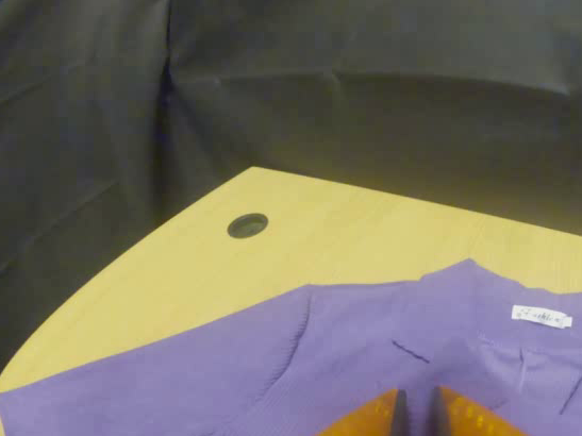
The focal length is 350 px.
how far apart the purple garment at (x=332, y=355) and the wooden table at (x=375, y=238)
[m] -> ~0.166 meters
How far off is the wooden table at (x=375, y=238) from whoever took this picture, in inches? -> About 14.2 inches from the camera.
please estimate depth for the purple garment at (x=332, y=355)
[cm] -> It's about 23.8 centimeters away.
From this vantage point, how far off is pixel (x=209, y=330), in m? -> That's 0.291 meters.
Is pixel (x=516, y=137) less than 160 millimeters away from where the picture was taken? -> no
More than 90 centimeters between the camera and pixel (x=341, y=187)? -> no
